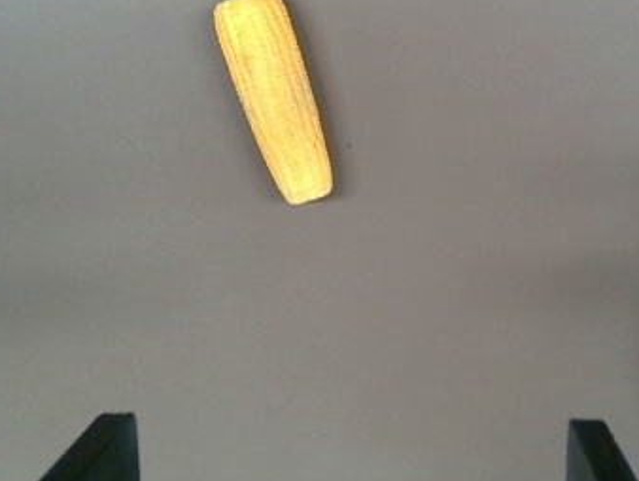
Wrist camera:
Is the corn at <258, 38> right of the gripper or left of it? left
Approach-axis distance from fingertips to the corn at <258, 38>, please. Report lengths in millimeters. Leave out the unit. 349
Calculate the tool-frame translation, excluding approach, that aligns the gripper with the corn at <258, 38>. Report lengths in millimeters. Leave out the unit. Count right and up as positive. [-87, 109]
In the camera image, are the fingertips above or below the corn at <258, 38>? below
